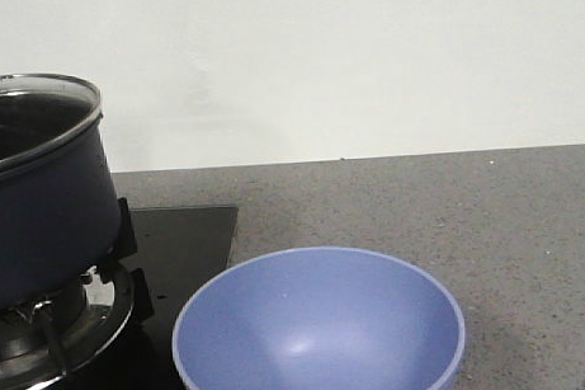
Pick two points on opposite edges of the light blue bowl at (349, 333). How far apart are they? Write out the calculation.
Actual size ≈ 14.7 cm
Edge pixels: (179, 315), (450, 385)
Size in pixels = √((450 − 179)² + (385 − 315)²) = 280 px
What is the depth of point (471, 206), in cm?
56.0
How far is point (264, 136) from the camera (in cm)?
65.8
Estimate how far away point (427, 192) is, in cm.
58.7
